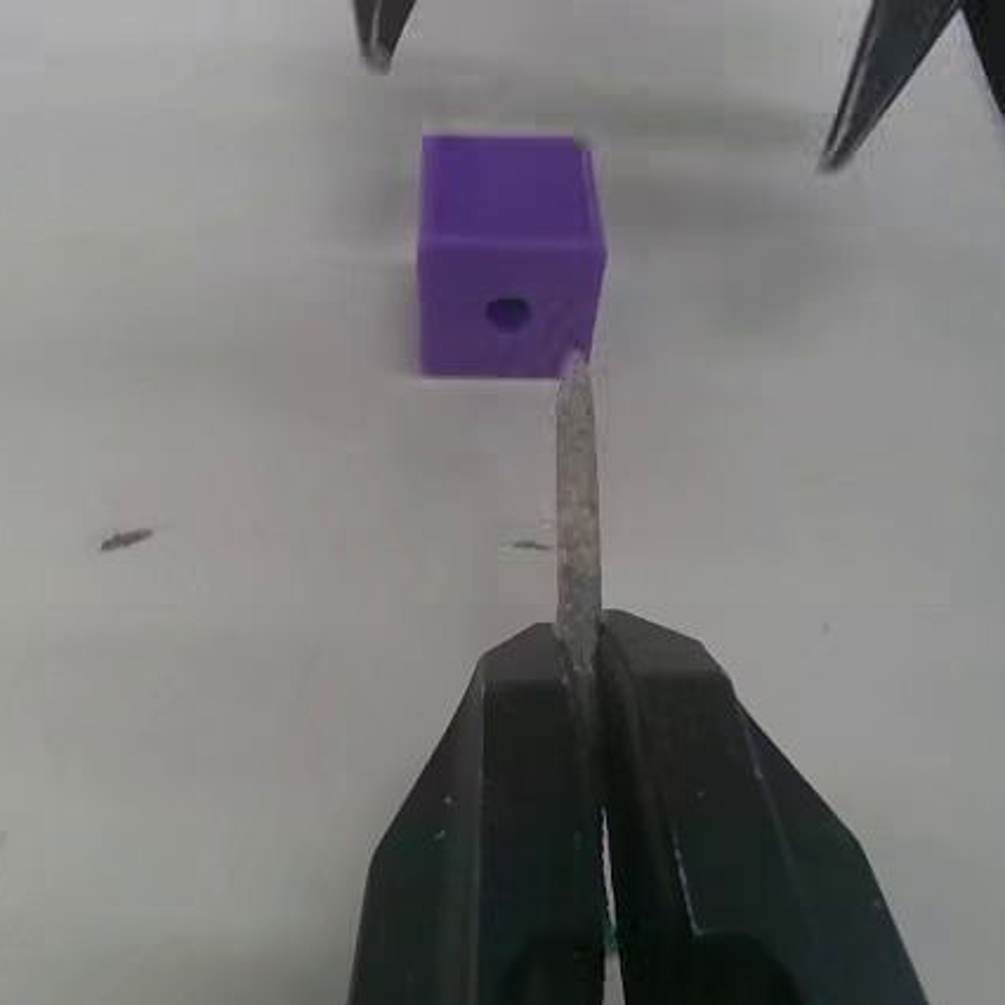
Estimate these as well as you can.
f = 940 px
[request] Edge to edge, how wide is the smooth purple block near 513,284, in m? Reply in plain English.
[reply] Measured across, the smooth purple block near 513,284 comes to 0.028 m.
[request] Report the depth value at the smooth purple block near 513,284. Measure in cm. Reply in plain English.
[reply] Relative to the camera, the smooth purple block near 513,284 sits at a depth of 14.4 cm.
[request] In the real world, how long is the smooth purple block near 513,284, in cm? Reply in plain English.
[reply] The maximum extent of the smooth purple block near 513,284 is roughly 3.9 cm.
